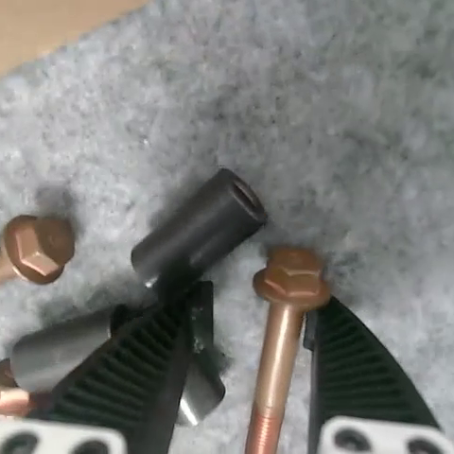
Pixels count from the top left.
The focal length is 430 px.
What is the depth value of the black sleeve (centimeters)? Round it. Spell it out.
Eleven centimetres.
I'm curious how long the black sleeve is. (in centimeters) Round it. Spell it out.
Four centimetres.
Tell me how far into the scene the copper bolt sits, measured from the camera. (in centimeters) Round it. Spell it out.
Twelve centimetres.
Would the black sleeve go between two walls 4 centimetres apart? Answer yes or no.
Yes.
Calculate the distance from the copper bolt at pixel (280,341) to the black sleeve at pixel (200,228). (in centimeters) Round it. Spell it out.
Four centimetres.
